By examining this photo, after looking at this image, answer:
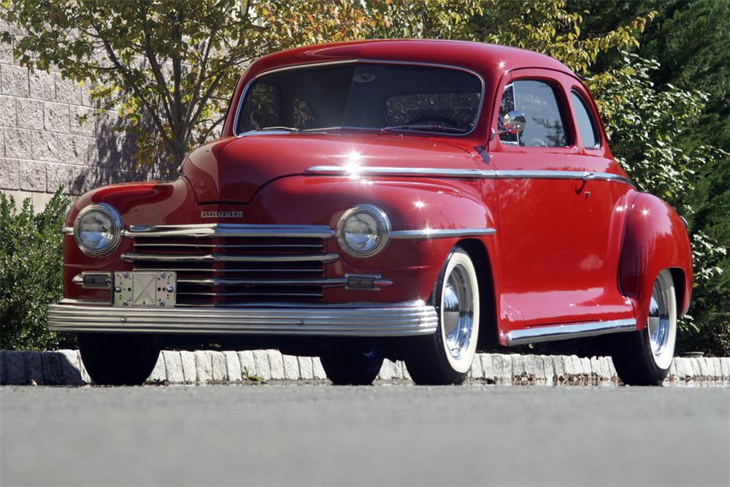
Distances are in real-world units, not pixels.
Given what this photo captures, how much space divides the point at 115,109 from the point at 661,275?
10897mm

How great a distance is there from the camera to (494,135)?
13672 mm

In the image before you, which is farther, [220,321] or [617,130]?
[617,130]

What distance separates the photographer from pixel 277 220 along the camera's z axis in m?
11.5

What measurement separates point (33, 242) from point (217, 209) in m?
7.66

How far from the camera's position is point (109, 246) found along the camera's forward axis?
12.3 m

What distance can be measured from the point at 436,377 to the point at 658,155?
1554 cm

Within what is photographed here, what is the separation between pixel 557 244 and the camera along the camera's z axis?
14.2 m

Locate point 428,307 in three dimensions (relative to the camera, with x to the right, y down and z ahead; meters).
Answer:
(0.30, 0.31, 11.09)

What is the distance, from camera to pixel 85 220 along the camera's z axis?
1246cm

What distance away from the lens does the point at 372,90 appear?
13969 mm

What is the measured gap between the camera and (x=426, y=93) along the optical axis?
1391 cm

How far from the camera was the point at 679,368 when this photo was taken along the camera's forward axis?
24500mm

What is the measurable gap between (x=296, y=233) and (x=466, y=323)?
1.23 m

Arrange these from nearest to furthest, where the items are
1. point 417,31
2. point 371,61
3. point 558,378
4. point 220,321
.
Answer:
1. point 220,321
2. point 371,61
3. point 558,378
4. point 417,31

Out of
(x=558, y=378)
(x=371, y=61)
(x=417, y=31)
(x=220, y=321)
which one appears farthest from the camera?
(x=417, y=31)

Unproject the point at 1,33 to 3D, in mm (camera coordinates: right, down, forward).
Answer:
(-3161, -1826, 20203)

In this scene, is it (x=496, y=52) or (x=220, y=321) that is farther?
(x=496, y=52)

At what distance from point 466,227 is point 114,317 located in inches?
72.3

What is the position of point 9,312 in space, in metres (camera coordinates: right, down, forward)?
(-2.64, 0.51, 17.30)

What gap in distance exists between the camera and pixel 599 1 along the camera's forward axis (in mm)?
34031

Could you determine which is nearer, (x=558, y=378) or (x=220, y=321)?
(x=220, y=321)

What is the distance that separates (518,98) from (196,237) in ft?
10.8
